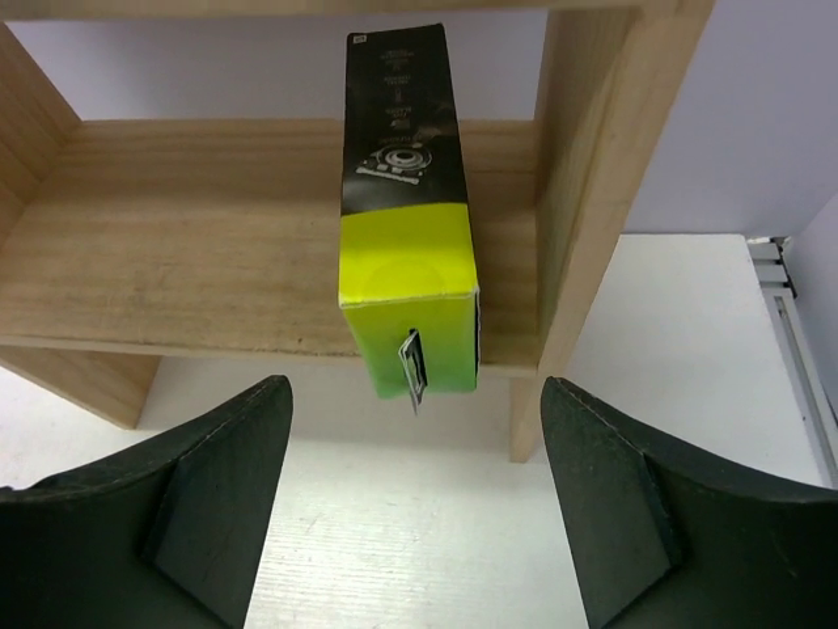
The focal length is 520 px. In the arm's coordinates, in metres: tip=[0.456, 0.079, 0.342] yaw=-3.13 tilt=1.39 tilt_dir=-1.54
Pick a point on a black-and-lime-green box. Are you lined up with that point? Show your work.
Black-and-lime-green box: pixel (409, 271)
Where the gripper would land if lowered vertically: (453, 531)
Gap right in the image ~ -0.002 m
Gap up in the image ~ 0.055 m
Image right, in the arm's axes = (cos(yaw), sin(yaw)) = (cos(-3.13), sin(-3.13)) = (-1.000, -0.012)
Image up, in the arm's axes = (-sin(yaw), cos(yaw)) = (0.012, -1.000)
Move = gap right * image right + gap up * image up = -0.002 * (-1.000, -0.012) + 0.055 * (0.012, -1.000) = (0.003, -0.055) m
New position = tip + move = (0.456, 0.079) + (0.003, -0.055) = (0.459, 0.024) m
Length of the move = sqrt(0.003**2 + (-0.055)**2) = 0.055 m
Lined up (within 0.02 m)? 0.055 >= 0.02, so no
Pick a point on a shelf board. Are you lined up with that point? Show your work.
Shelf board: pixel (173, 239)
Where the gripper would land if lowered vertically: (453, 531)
Gap right in the image ~ -0.176 m
Gap up in the image ~ 0.159 m
Image right, in the arm's axes = (cos(yaw), sin(yaw)) = (cos(-3.13), sin(-3.13)) = (-1.000, -0.012)
Image up, in the arm's axes = (-sin(yaw), cos(yaw)) = (0.012, -1.000)
Move = gap right * image right + gap up * image up = -0.176 * (-1.000, -0.012) + 0.159 * (0.012, -1.000) = (0.178, -0.157) m
New position = tip + move = (0.456, 0.079) + (0.178, -0.157) = (0.634, -0.078) m
Length of the move = sqrt(0.178**2 + (-0.157)**2) = 0.237 m
Lined up (within 0.02 m)? 0.237 >= 0.02, so no
